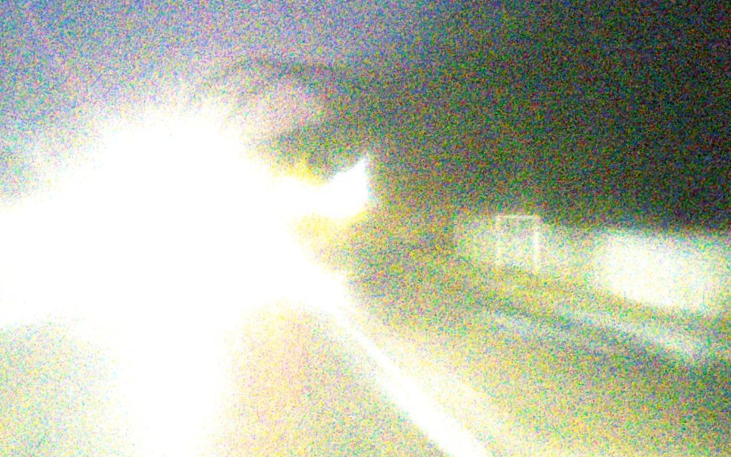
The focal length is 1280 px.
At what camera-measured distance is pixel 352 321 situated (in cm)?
1820

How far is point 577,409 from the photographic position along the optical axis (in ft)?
30.0

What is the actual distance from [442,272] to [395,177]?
34.7 meters

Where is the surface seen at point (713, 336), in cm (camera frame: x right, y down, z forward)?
(352, 104, 1339)

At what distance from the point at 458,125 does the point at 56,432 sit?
27956 mm

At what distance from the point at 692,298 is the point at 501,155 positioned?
19.5 meters

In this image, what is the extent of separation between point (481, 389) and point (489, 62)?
934 inches

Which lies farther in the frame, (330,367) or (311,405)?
(330,367)

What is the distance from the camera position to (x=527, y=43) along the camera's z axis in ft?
105

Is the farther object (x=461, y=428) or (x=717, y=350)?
(x=717, y=350)

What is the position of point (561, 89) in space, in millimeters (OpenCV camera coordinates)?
(5244, -3573, 34885)

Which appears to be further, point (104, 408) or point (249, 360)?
point (249, 360)

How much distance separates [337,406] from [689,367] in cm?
306

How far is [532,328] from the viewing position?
15040 millimetres

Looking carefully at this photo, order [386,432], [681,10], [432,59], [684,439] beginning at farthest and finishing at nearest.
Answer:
[681,10], [432,59], [386,432], [684,439]

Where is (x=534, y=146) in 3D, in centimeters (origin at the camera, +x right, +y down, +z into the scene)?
(431, -202, 3337)

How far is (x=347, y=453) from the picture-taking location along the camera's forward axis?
8.16 metres

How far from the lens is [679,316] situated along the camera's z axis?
15.4m

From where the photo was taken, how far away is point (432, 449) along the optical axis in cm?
839

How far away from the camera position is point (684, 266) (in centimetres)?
1648

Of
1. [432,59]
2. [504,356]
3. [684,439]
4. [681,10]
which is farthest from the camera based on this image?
[681,10]

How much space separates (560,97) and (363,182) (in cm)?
2890

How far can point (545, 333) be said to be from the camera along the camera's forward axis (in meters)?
14.6
